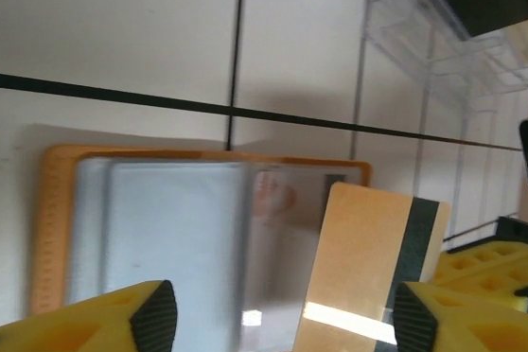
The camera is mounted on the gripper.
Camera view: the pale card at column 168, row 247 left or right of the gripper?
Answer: left
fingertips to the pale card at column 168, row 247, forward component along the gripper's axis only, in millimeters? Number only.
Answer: 41
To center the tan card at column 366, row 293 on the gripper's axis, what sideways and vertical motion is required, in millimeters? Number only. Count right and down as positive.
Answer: [+34, +43]
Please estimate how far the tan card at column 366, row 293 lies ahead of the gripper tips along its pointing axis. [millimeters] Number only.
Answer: 44
